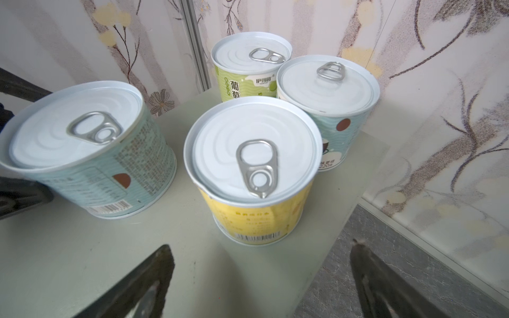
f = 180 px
| remaining stroke from fingertips to the yellow can | 0.017 meters |
